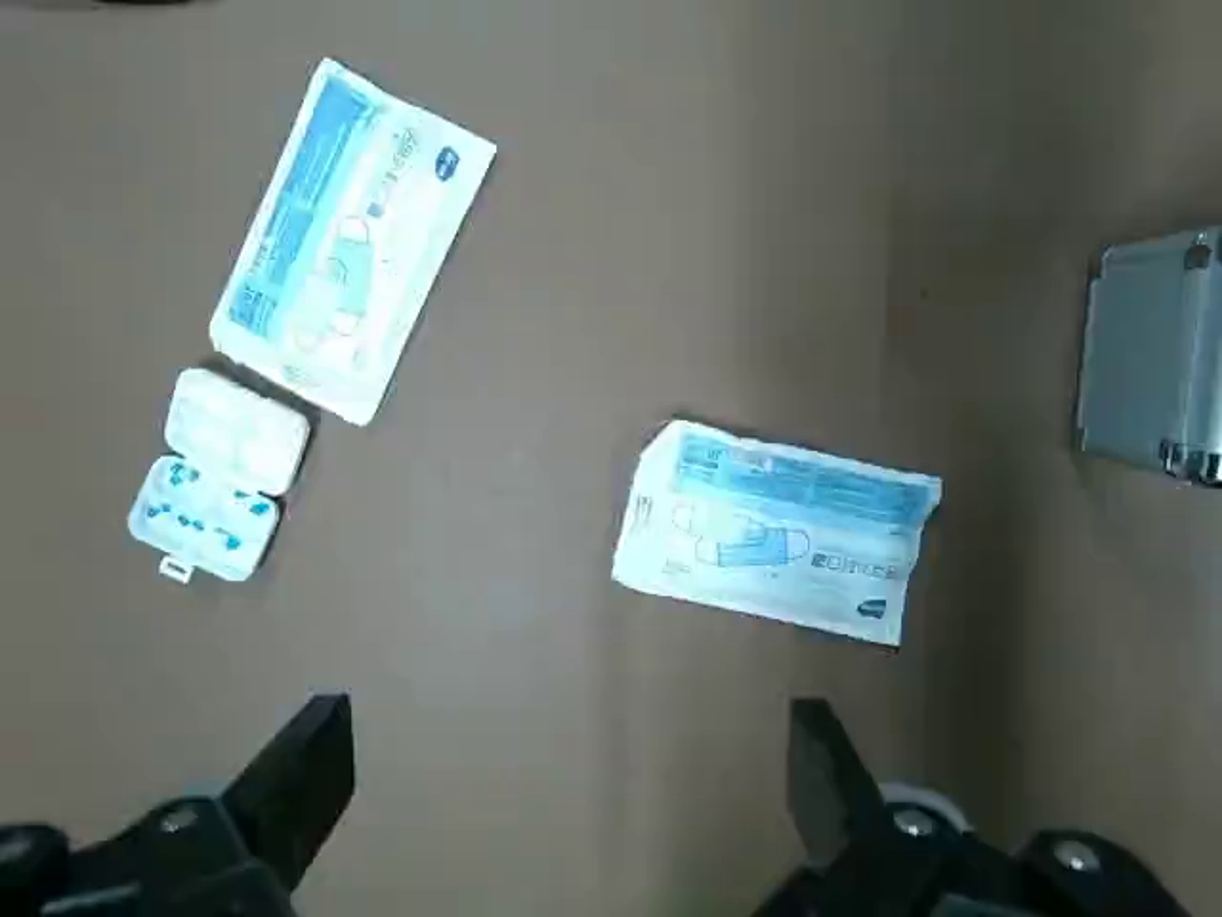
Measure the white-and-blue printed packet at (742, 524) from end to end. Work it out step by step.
Real size ~ 24.1 cm
Edges: (629, 499), (916, 563)
Apparent size = sqrt((916 - 629)**2 + (563 - 499)**2) = 294 px
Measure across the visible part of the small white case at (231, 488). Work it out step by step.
Real size ~ 10.8 cm
Edges: (158, 462), (278, 506)
Apparent size = sqrt((278 - 158)**2 + (506 - 462)**2) = 128 px
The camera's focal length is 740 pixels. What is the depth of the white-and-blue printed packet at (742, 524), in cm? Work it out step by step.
Depth = focal length * real size / apparent size = 740 * 24.1 / 294 = 60.7 cm
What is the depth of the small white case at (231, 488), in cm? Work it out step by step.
Depth = focal length * real size / apparent size = 740 * 10.8 / 128 = 62.4 cm
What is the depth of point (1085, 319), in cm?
57.5
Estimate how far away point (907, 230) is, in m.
0.570
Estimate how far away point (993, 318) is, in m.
0.578
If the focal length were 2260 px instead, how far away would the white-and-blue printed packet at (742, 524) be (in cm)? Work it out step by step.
Depth = focal length * real size / apparent size = 2260 * 24.1 / 294 = 185.3 cm
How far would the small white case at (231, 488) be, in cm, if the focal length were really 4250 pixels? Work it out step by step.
Depth = focal length * real size / apparent size = 4250 * 10.8 / 128 = 358.6 cm
